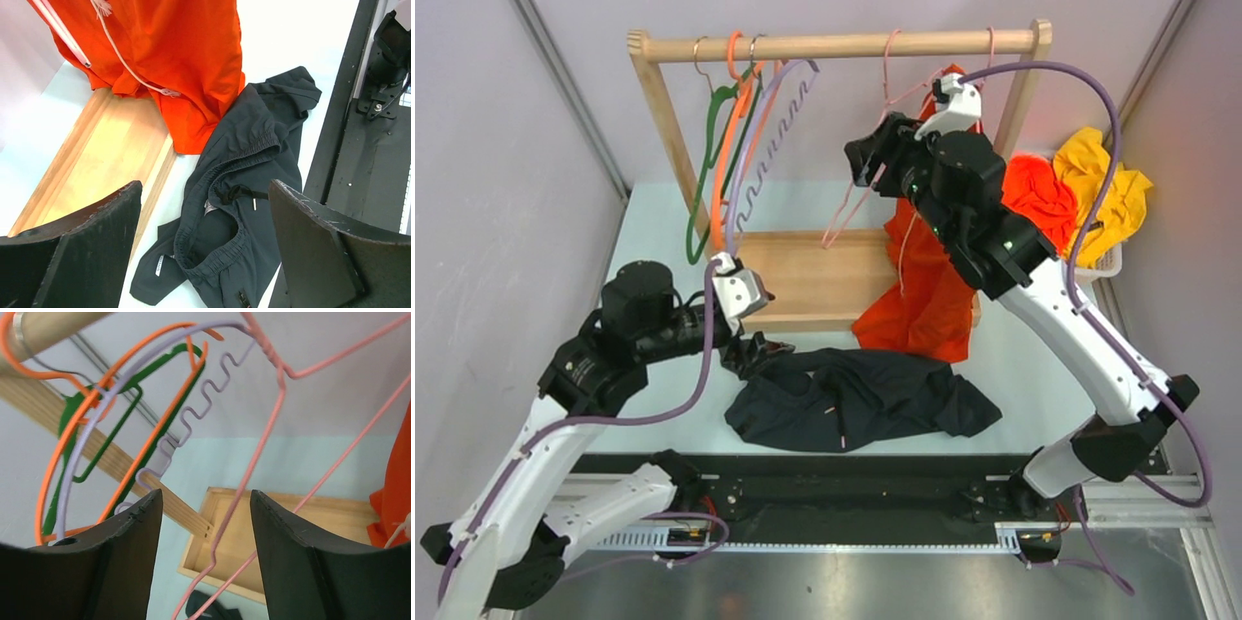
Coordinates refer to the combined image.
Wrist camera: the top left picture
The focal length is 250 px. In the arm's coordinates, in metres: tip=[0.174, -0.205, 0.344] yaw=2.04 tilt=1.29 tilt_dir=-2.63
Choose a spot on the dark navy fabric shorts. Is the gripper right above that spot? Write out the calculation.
Dark navy fabric shorts: at (257, 166)
Spot straight below the gripper: (236, 233)
Gap right in the image: about 0.041 m
Gap up in the image: about 0.121 m
Image right, in the arm's axes = (cos(yaw), sin(yaw)) = (cos(2.04), sin(2.04)) = (-0.452, 0.892)
Image up, in the arm's axes = (-sin(yaw), cos(yaw)) = (-0.892, -0.452)
Move = gap right * image right + gap up * image up = 0.041 * (-0.452, 0.892) + 0.121 * (-0.892, -0.452) = (-0.126, -0.018) m
New position = tip + move = (0.174, -0.205) + (-0.126, -0.018) = (0.048, -0.223) m
Length of the move = sqrt((-0.126)^2 + (-0.018)^2) = 0.127 m
Lined up (within 0.02 m)? 0.127 >= 0.02, so no
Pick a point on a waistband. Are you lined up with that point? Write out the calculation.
Waistband: at (257, 146)
Spot straight below the gripper: (236, 233)
Gap right in the image: about 0.044 m
Gap up in the image: about 0.144 m
Image right, in the arm's axes = (cos(yaw), sin(yaw)) = (cos(2.04), sin(2.04)) = (-0.452, 0.892)
Image up, in the arm's axes = (-sin(yaw), cos(yaw)) = (-0.892, -0.452)
Move = gap right * image right + gap up * image up = 0.044 * (-0.452, 0.892) + 0.144 * (-0.892, -0.452) = (-0.148, -0.026) m
New position = tip + move = (0.174, -0.205) + (-0.148, -0.026) = (0.026, -0.231) m
Length of the move = sqrt((-0.148)^2 + (-0.026)^2) = 0.150 m
Lined up (within 0.02 m)? 0.150 >= 0.02, so no
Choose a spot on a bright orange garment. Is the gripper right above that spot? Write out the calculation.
Bright orange garment: at (173, 57)
Spot straight below the gripper: (236, 233)
Gap right in the image: about -0.089 m
Gap up in the image: about 0.292 m
Image right, in the arm's axes = (cos(yaw), sin(yaw)) = (cos(2.04), sin(2.04)) = (-0.452, 0.892)
Image up, in the arm's axes = (-sin(yaw), cos(yaw)) = (-0.892, -0.452)
Move = gap right * image right + gap up * image up = -0.089 * (-0.452, 0.892) + 0.292 * (-0.892, -0.452) = (-0.220, -0.211) m
New position = tip + move = (0.174, -0.205) + (-0.220, -0.211) = (-0.046, -0.416) m
Length of the move = sqrt((-0.220)^2 + (-0.211)^2) = 0.305 m
Lined up (within 0.02 m)? 0.305 >= 0.02, so no
